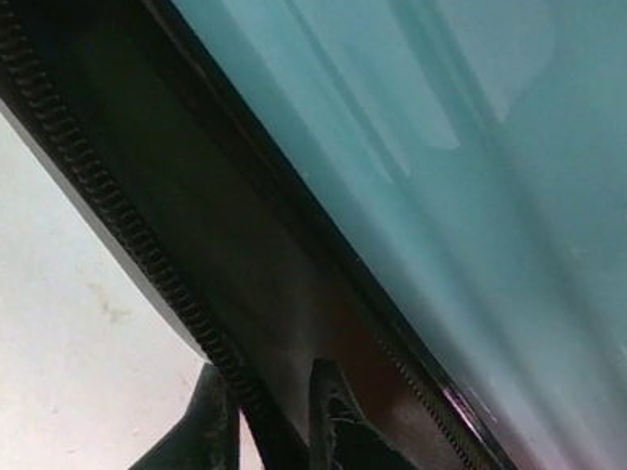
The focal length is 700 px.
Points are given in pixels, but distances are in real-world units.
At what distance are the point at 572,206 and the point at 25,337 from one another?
7.12 inches

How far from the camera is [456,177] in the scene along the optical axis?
225 mm

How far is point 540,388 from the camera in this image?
0.790ft

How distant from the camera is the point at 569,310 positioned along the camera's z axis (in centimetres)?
23.8

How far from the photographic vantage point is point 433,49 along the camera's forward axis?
8.45 inches

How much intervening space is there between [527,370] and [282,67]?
5.14 inches

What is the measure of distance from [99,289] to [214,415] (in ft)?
0.430

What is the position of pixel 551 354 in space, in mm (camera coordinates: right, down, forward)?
(82, 42, 240)

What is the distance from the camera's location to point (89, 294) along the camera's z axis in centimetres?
22.2

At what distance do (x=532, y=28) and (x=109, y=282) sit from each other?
0.151 metres

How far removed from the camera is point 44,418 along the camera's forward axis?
0.221 m

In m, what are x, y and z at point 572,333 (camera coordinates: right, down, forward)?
(0.089, 0.034, 0.240)

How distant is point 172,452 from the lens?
3.49 inches

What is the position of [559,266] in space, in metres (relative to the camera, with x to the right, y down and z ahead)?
(0.082, 0.011, 0.235)

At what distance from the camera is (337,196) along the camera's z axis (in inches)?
8.50

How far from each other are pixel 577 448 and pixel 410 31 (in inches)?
6.05

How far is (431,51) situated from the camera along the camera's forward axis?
21.5 centimetres

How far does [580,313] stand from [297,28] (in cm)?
13.3
